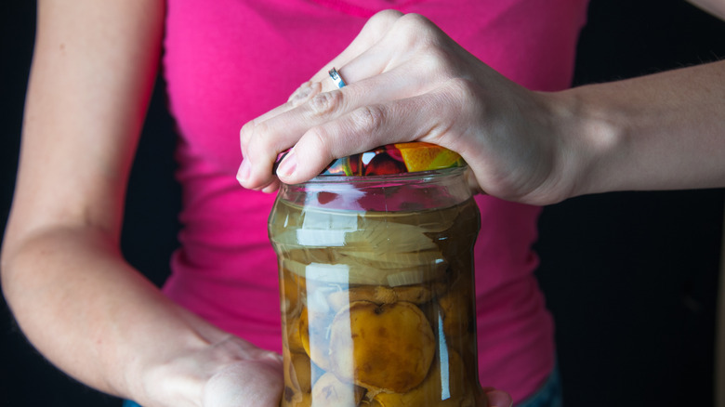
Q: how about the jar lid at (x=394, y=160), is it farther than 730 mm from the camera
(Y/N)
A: N.
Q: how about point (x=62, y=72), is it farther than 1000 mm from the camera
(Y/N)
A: N.
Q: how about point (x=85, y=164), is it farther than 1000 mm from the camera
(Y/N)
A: N.
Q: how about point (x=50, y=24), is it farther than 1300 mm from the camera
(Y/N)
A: N.
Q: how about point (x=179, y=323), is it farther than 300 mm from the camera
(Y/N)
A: Y.
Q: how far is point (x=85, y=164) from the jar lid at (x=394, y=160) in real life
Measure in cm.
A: My estimate is 25.9 cm.
